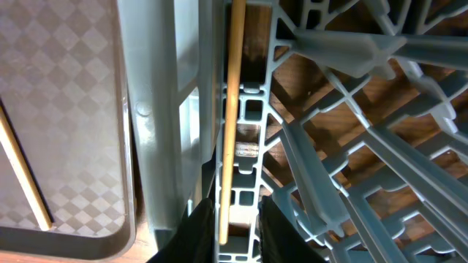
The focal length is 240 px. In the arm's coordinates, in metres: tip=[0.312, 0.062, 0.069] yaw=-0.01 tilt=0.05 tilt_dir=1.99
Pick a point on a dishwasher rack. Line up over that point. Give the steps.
Dishwasher rack: pixel (157, 109)
Where the gripper would land: (234, 148)
Offset right in the image ≈ -0.019 m
Offset up in the image ≈ 0.051 m
Image right, in the arm's axes = (cos(yaw), sin(yaw)) = (cos(-0.01), sin(-0.01)) = (1.000, -0.010)
Image up, in the arm's axes = (-sin(yaw), cos(yaw)) = (0.010, 1.000)
Move = offset right * image right + offset up * image up = -0.019 * (1.000, -0.010) + 0.051 * (0.010, 1.000) = (-0.018, 0.051) m
Target = tip + move = (0.312, 0.062) + (-0.018, 0.051) = (0.294, 0.113) m
Length of the move = sqrt((-0.018)^2 + 0.051^2) = 0.054 m
Already lined up (within 0.02 m)? 0.054 >= 0.02, so no
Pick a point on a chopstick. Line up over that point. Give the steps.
Chopstick: pixel (232, 109)
Where the gripper would land: (234, 148)
Offset right in the image ≈ -0.001 m
Offset up in the image ≈ 0.026 m
Image right, in the arm's axes = (cos(yaw), sin(yaw)) = (cos(-0.01), sin(-0.01)) = (1.000, -0.010)
Image up, in the arm's axes = (-sin(yaw), cos(yaw)) = (0.010, 1.000)
Move = offset right * image right + offset up * image up = -0.001 * (1.000, -0.010) + 0.026 * (0.010, 1.000) = (-0.001, 0.026) m
Target = tip + move = (0.312, 0.062) + (-0.001, 0.026) = (0.311, 0.088) m
Length of the move = sqrt((-0.001)^2 + 0.026^2) = 0.026 m
Already lined up (within 0.02 m)? 0.026 >= 0.02, so no
